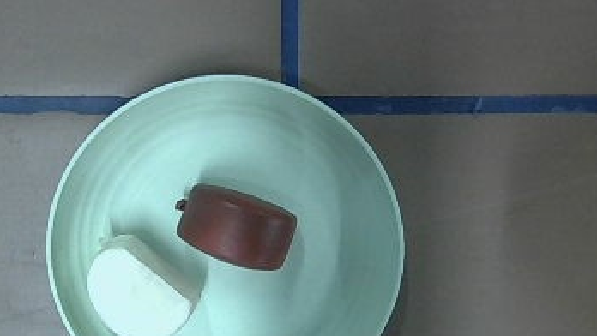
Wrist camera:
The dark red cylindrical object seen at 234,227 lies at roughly 42 centimeters from the camera.
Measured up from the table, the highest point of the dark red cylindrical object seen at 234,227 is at 4 centimeters.
